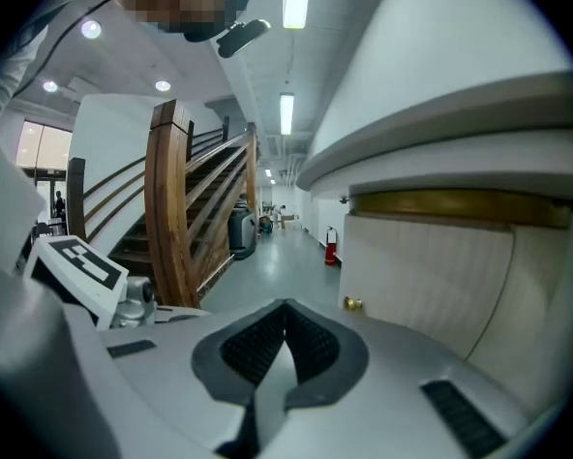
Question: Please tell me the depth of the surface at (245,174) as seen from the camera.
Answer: That's 237.4 centimetres.

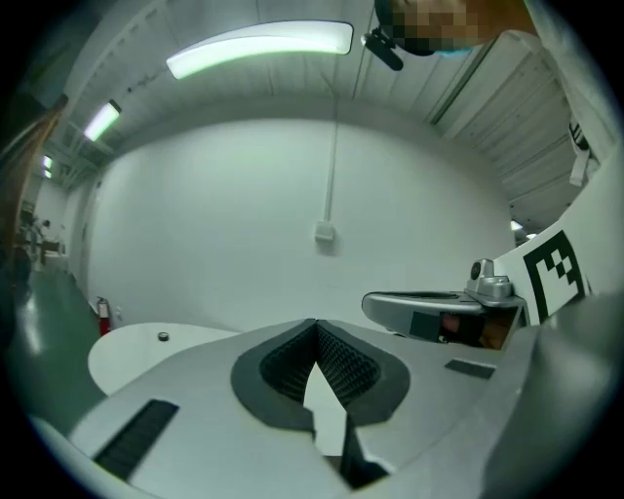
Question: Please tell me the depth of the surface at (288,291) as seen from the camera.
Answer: That's 70.3 centimetres.

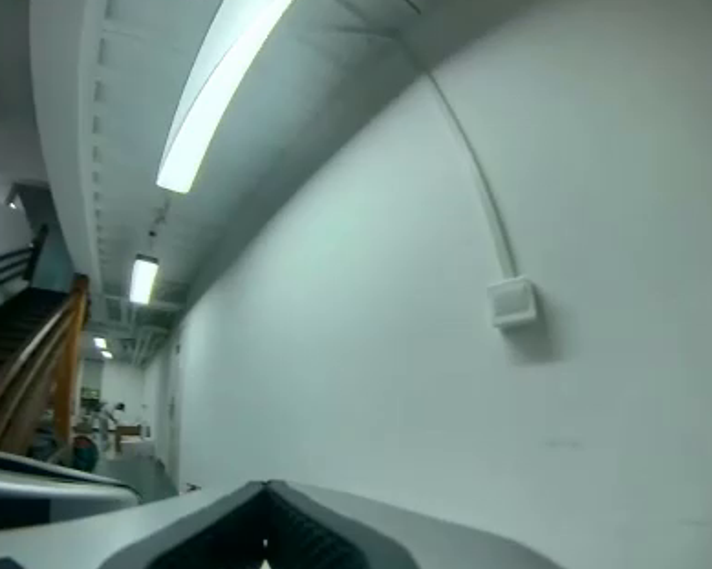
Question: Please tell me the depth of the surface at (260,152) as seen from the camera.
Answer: That's 163.9 centimetres.

